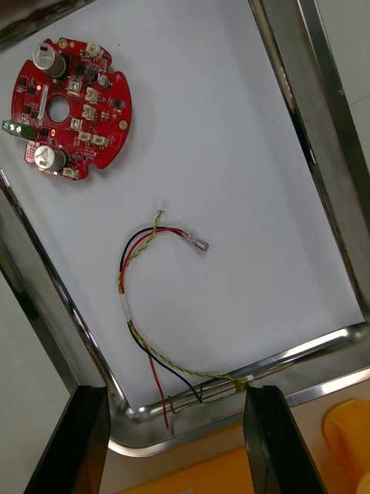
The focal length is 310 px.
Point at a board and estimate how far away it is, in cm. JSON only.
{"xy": [70, 109], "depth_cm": 21.1}
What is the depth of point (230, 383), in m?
0.26
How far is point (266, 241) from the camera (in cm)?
23.7
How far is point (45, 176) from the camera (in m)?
0.23
